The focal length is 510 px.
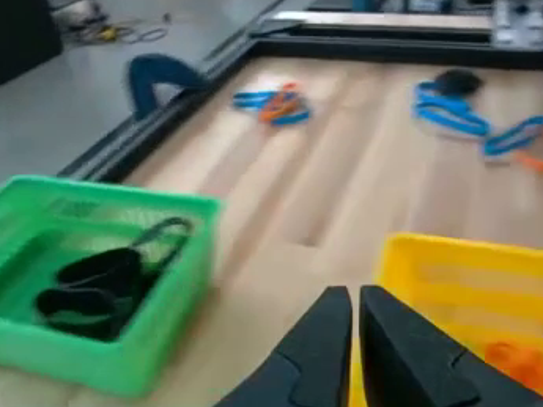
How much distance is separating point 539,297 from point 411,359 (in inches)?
7.90

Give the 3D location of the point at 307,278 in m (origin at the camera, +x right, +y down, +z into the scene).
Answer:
(0.023, 0.047, 0.316)

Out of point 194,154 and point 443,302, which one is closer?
point 443,302

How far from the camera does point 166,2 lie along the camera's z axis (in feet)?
14.560

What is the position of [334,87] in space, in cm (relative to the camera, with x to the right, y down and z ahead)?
(6.9, -12.5, 55.0)

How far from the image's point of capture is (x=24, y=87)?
3.182m

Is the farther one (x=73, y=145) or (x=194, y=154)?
(x=73, y=145)

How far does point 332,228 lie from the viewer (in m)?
0.353

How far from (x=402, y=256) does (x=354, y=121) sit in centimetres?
25.3

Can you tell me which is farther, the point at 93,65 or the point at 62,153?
the point at 93,65

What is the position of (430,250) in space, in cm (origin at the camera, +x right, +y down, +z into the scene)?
(7.9, 2.3, 24.6)

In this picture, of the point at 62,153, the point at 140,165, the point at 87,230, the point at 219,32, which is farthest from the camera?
the point at 219,32

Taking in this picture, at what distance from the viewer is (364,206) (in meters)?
0.370

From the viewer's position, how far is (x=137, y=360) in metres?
0.240

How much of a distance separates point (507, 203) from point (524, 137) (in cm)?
8.9

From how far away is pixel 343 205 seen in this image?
14.74 inches

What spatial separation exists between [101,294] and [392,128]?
292mm

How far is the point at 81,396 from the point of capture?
26.7 centimetres

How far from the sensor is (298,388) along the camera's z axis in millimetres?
61

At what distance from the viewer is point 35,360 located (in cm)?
26.2

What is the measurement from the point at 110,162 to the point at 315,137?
0.577 feet

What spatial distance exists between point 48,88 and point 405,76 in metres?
2.993

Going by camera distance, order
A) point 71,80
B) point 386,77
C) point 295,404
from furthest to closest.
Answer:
point 71,80
point 386,77
point 295,404
